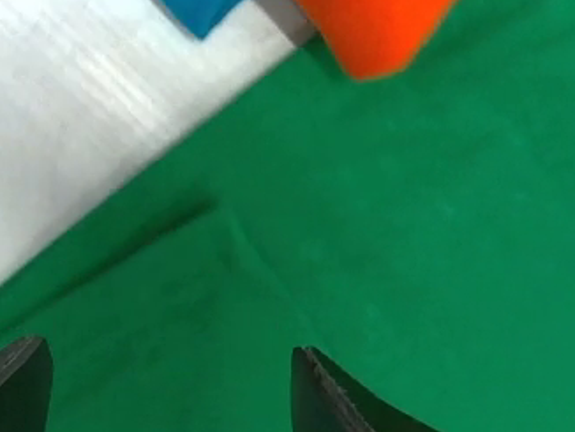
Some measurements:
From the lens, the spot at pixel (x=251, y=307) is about 20.6 cm away.
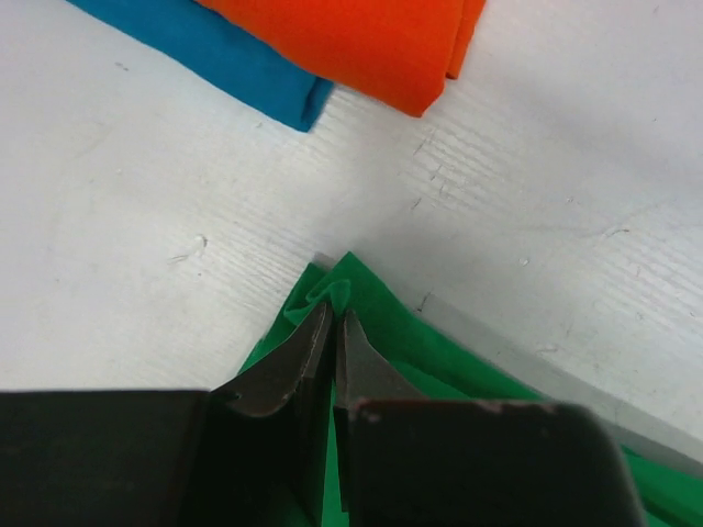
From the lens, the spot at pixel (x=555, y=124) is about 16.2 cm away.
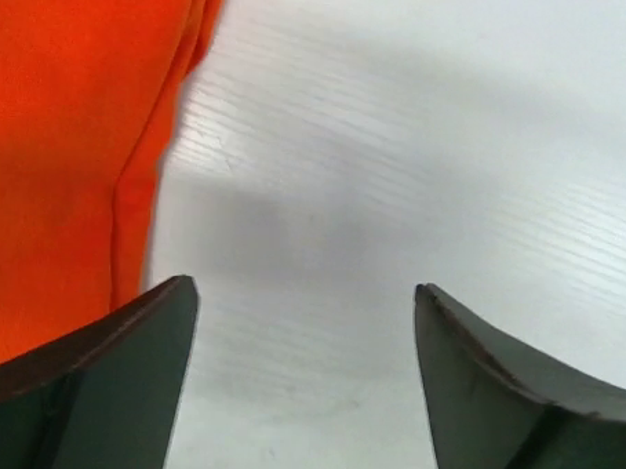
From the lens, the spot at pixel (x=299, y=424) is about 22.3 cm away.
